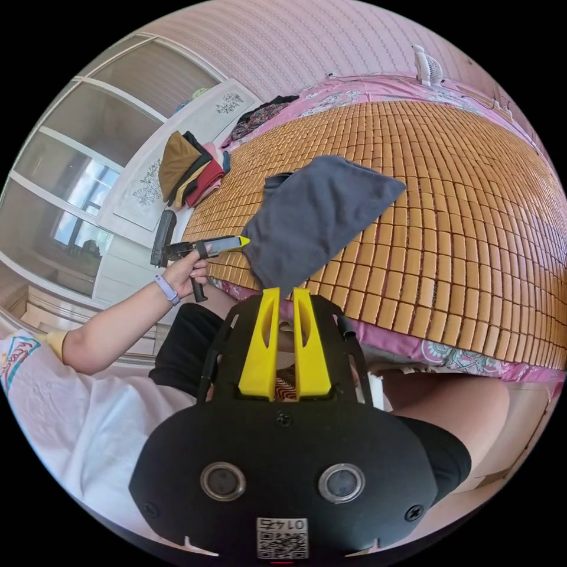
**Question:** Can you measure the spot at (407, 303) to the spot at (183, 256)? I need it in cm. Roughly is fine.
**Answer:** roughly 40 cm

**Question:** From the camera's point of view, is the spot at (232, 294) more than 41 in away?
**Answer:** no

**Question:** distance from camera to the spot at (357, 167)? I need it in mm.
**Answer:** roughly 284 mm

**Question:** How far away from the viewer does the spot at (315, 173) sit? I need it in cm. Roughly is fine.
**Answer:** roughly 32 cm

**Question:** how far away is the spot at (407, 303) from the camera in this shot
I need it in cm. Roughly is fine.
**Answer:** roughly 20 cm

